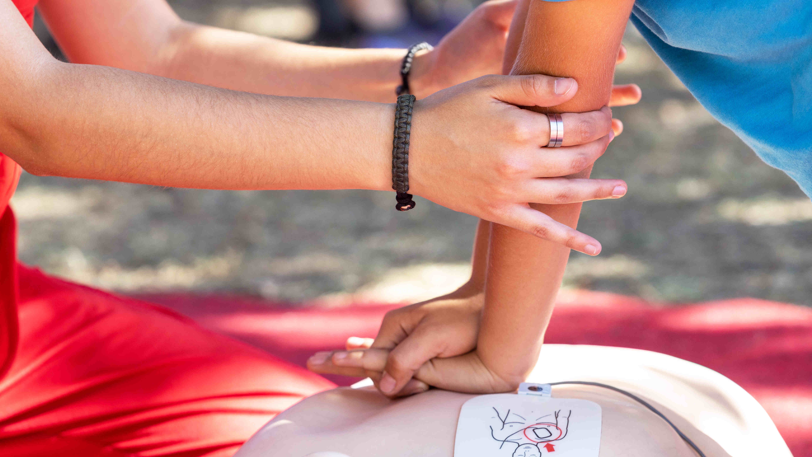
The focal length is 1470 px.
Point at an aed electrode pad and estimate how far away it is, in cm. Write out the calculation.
Position in the image: (527, 444)
Edge pixels: (454, 446), (599, 442)
Size in the image = sqrt((599 - 454)^2 + (446 - 442)^2) = 145 px
Actual size: about 8.8 cm
Depth = focal length * actual size / size in the image = 1470 * 8.8 / 145 = 89.2 cm
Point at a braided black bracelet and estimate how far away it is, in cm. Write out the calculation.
Position in the image: (402, 151)
Edge pixels: (400, 209), (403, 95)
Size in the image = sqrt((403 - 400)^2 + (209 - 95)^2) = 114 px
Actual size: about 6.9 cm
Depth = focal length * actual size / size in the image = 1470 * 6.9 / 114 = 89.0 cm
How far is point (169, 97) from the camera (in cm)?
88.7
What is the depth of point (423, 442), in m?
0.92
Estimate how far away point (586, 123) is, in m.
0.90
